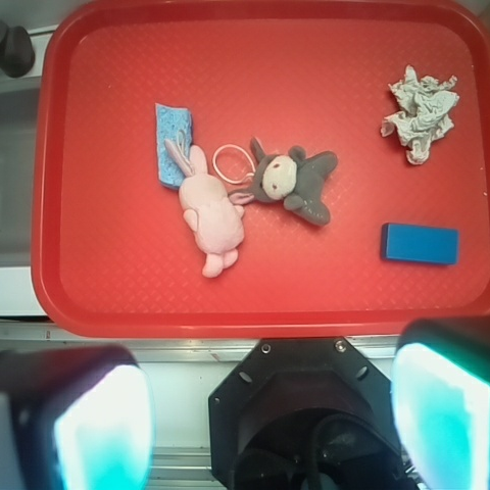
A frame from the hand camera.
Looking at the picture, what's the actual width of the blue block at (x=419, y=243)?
3.1 centimetres.

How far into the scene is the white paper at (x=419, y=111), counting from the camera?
26.9 centimetres.

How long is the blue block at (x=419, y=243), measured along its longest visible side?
6.6 centimetres.

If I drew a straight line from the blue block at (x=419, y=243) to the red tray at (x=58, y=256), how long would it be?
30.7 centimetres.

